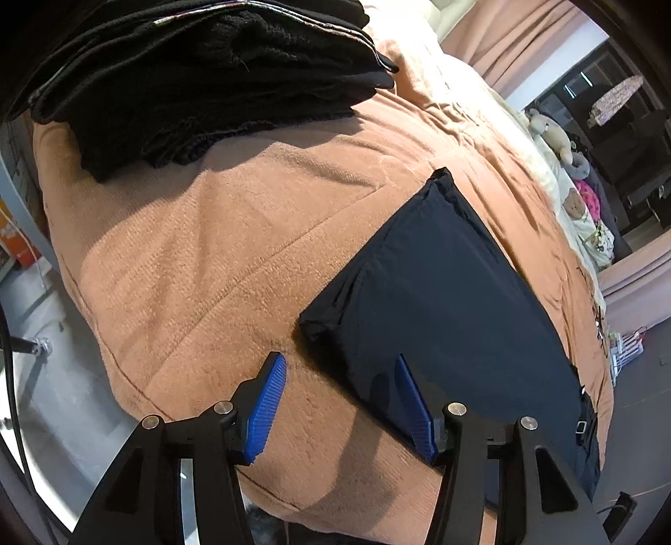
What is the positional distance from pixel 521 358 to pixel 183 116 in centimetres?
33.2

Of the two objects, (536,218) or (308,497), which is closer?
(308,497)

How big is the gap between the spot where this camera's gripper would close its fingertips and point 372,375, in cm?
2.2

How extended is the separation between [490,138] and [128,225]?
86.8 cm

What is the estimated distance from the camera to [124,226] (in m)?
0.096

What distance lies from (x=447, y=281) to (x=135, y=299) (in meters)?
0.204

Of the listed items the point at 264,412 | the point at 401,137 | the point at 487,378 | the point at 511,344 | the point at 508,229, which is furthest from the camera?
the point at 508,229

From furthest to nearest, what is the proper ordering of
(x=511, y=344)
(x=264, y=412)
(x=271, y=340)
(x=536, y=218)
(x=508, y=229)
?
(x=536, y=218), (x=508, y=229), (x=511, y=344), (x=271, y=340), (x=264, y=412)

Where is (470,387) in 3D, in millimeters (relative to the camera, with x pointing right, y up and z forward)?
(99, -71, 165)

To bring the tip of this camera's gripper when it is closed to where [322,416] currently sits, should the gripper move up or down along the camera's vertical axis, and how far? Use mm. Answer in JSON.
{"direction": "down", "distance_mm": 25}

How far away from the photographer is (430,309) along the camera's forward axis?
0.172m

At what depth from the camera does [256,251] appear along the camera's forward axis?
129mm

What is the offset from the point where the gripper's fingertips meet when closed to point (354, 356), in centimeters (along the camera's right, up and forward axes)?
(0.9, 0.0, 0.2)

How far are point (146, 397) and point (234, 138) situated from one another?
169mm

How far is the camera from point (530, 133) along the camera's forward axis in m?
0.944

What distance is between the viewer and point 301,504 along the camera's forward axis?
0.091 m

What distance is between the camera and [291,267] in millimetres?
137

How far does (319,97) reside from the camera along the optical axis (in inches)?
6.57

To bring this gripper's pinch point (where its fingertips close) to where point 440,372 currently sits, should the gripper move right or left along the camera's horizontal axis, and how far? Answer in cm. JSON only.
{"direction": "right", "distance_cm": 6.9}

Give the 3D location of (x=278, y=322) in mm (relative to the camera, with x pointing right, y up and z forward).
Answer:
(-28, -15, 122)

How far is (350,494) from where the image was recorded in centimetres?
10.2

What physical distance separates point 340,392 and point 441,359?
0.259 feet

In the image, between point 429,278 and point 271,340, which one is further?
point 429,278

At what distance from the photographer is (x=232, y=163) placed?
0.142 meters

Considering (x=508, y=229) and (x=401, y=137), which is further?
(x=508, y=229)

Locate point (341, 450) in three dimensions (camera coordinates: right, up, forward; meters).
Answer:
(0.002, -0.079, 0.111)

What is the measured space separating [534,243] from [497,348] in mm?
345
